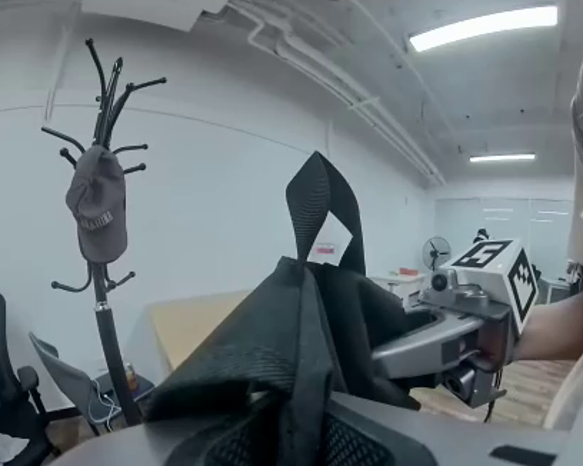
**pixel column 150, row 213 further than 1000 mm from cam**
Yes

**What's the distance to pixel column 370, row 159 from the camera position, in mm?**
3273 mm

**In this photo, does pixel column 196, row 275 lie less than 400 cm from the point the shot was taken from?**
Yes

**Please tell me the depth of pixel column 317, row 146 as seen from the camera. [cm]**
252.1 cm

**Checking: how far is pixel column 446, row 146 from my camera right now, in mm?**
4094 mm

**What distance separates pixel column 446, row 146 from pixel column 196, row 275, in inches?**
208.4 in

